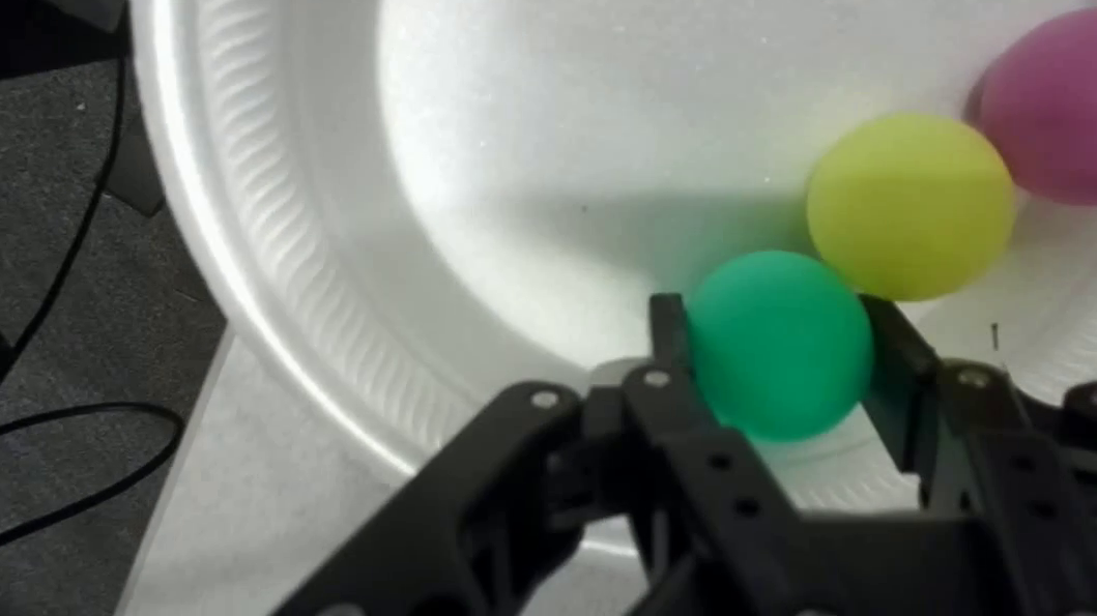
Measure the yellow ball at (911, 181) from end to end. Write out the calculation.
Real span ≈ 3.9 cm
Opposite edges: (911, 113), (911, 301)
Span in the image = 301 - 113 = 188 px
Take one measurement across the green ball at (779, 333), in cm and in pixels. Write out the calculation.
Real span ≈ 3.7 cm
Opposite edges: (772, 250), (790, 441)
Span in the image = √((790 - 772)² + (441 - 250)²) = 192 px
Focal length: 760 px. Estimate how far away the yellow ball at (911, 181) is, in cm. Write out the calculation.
Distance from the camera = focal length × real span / span in the image = 760 × 3.9 / 188 = 15.8 cm
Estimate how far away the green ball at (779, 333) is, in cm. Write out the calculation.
Distance from the camera = focal length × real span / span in the image = 760 × 3.7 / 192 = 14.6 cm
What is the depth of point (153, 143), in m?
0.136
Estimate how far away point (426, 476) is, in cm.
10.1
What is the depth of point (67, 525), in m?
1.141
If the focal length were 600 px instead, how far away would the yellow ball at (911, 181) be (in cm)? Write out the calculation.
Distance from the camera = focal length × real span / span in the image = 600 × 3.9 / 188 = 12.4 cm
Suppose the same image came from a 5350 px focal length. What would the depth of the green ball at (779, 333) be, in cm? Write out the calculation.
Distance from the camera = focal length × real span / span in the image = 5350 × 3.7 / 192 = 103.1 cm
